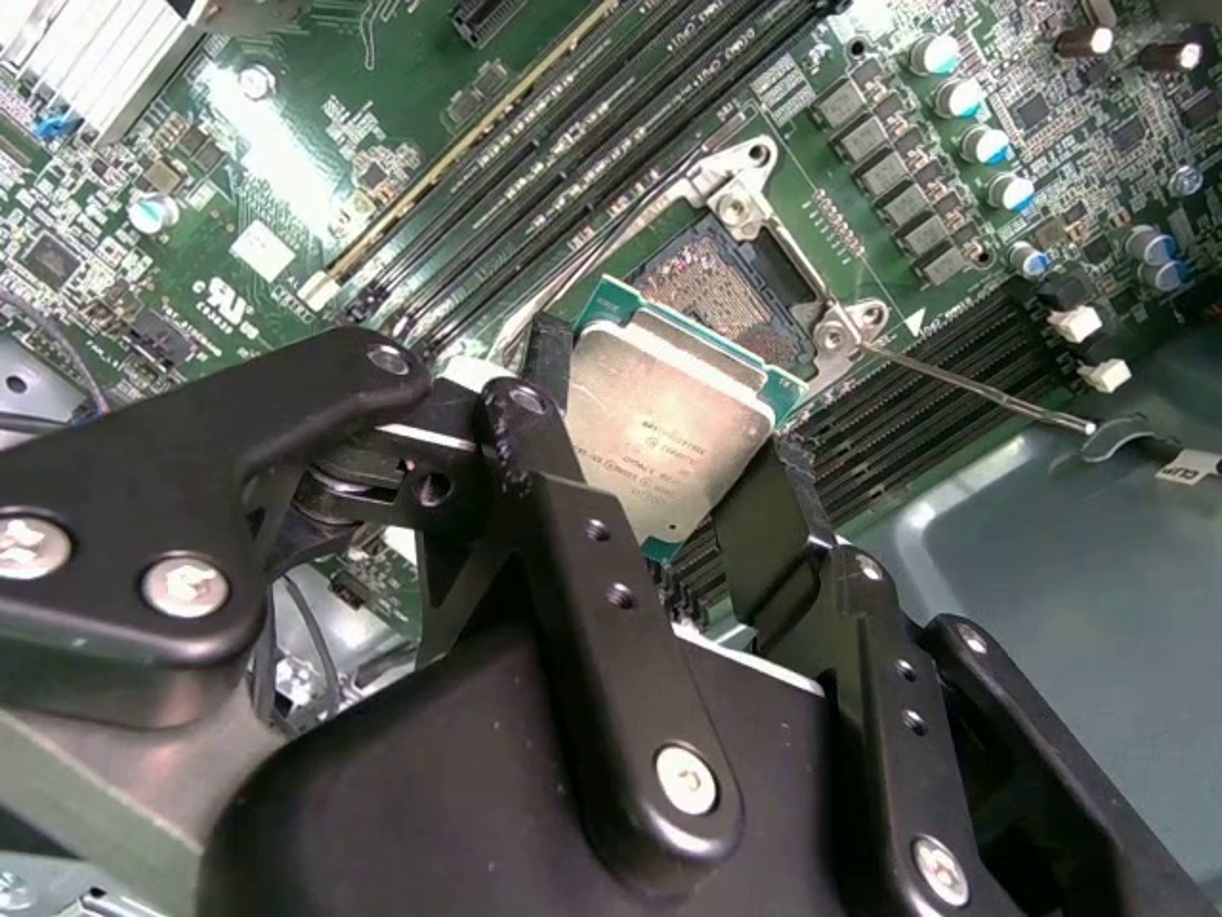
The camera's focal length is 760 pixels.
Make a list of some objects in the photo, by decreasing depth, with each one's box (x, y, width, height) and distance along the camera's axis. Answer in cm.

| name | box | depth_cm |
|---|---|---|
| white plastic connector | [1079, 359, 53, 35] | 20.2 |
| silver cylindrical capacitor | [1140, 260, 50, 32] | 20.0 |
| silver cylindrical capacitor | [1010, 241, 42, 38] | 19.9 |
| silver cylindrical capacitor | [1127, 225, 53, 42] | 19.8 |
| white plastic connector | [1048, 306, 56, 38] | 19.5 |
| black memory slot | [367, 0, 324, 296] | 19.1 |
| green computer motherboard | [0, 0, 1222, 525] | 18.9 |
| silver cylindrical capacitor | [987, 174, 48, 38] | 18.9 |
| silver cylindrical capacitor | [128, 193, 53, 42] | 18.9 |
| black memory slot | [401, 0, 363, 327] | 18.8 |
| silver cylindrical capacitor | [960, 126, 54, 40] | 18.3 |
| silver cylindrical capacitor | [934, 78, 51, 40] | 17.8 |
| silver cylindrical capacitor | [909, 34, 53, 42] | 17.4 |
| silver metal heatsink | [0, 0, 200, 143] | 17.1 |

